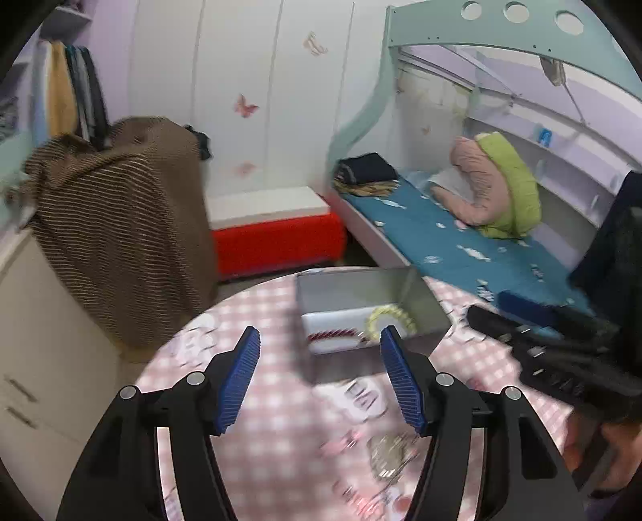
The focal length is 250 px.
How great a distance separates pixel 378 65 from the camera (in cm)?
109.6

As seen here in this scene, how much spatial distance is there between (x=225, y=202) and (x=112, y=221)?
80.1 centimetres

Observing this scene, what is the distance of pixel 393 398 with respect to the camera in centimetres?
22.2

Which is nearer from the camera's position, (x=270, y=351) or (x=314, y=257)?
(x=270, y=351)

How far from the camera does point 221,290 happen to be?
4.092 feet

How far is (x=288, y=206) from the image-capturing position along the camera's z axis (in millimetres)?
1240

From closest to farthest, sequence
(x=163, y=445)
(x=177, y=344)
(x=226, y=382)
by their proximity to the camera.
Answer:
(x=226, y=382) < (x=163, y=445) < (x=177, y=344)

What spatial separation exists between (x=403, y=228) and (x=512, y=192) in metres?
0.712

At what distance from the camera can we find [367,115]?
1286mm

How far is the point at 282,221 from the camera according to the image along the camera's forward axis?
1.190m

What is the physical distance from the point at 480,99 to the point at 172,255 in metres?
2.286

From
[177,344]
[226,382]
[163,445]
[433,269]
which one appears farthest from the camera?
[433,269]

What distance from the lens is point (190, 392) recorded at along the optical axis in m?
0.066

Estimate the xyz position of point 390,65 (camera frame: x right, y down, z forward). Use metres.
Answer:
(0.411, -1.229, 1.087)

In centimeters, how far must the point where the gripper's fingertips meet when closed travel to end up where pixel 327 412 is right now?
12.8

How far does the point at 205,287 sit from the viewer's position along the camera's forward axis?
2.631 ft

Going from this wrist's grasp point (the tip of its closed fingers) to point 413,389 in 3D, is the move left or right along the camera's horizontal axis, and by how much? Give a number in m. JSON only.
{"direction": "right", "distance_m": 0.031}

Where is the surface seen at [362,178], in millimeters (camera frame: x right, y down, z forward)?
(217, -482, 1270)

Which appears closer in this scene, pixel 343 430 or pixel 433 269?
pixel 343 430

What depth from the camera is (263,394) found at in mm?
216

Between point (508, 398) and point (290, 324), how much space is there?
0.252m

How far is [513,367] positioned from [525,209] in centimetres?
127.3

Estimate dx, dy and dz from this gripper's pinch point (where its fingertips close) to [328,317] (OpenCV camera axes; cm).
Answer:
(0.8, 2.5, 16.8)

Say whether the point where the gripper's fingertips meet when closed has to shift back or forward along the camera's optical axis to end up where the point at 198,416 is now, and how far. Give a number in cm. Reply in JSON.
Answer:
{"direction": "back", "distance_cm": 7.4}

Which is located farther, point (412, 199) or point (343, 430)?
point (412, 199)

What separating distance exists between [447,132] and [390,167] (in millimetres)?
790

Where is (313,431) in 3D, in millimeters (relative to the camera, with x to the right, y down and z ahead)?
(-7, 149, 192)
